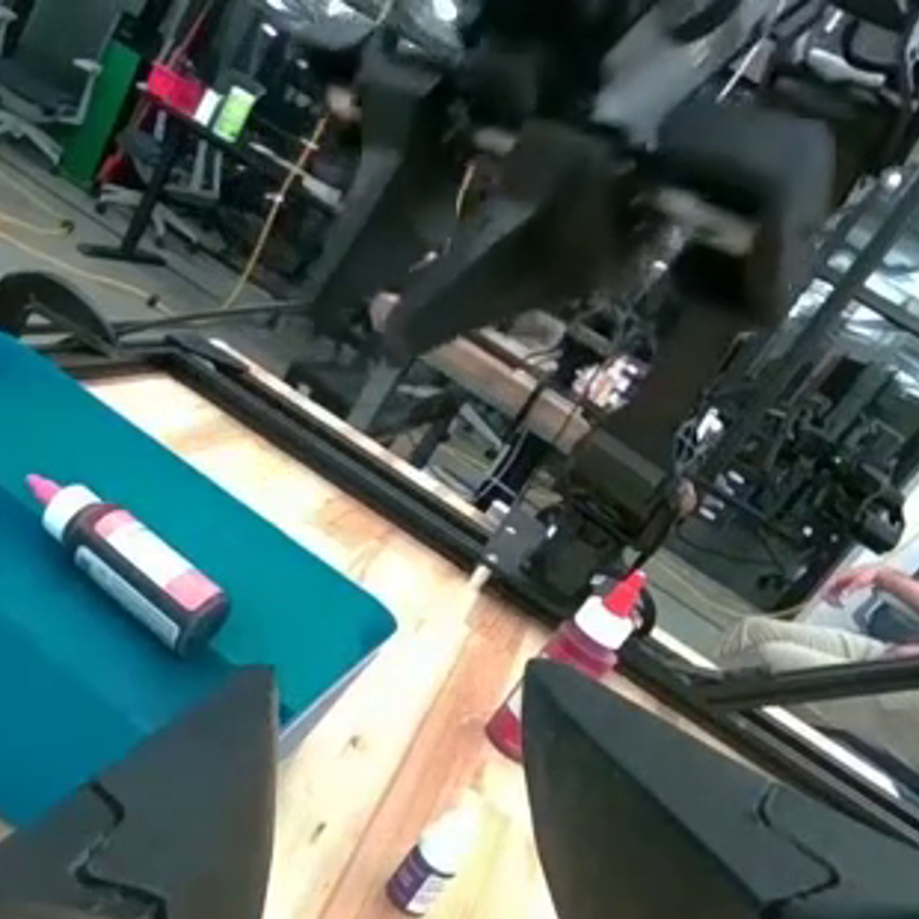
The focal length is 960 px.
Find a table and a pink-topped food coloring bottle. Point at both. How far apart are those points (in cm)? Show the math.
Table: pixel (360, 748), depth ≈ 45.9 cm
Pink-topped food coloring bottle: pixel (131, 564), depth ≈ 43.3 cm
Difference across the image ≈ 13.6 cm
Depth difference = 45.9 - 43.3 = 2.6 cm
Distance = √(difference across the image² + depth difference²) = √(13.6² + 2.6²) = 13.8 cm
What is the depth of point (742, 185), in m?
0.24
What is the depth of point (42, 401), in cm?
47.5
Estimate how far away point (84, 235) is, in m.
4.03
